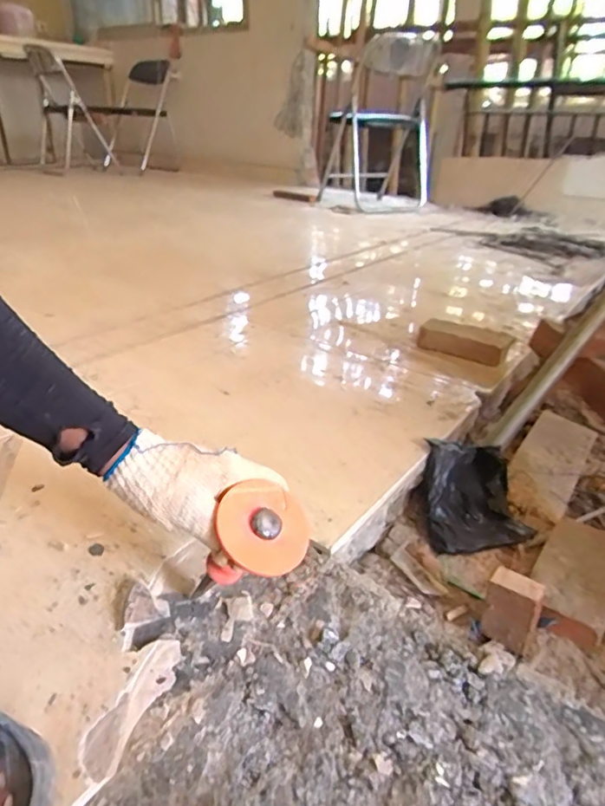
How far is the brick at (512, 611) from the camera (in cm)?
56.8
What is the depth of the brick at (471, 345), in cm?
106.9
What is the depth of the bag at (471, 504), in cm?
73.1
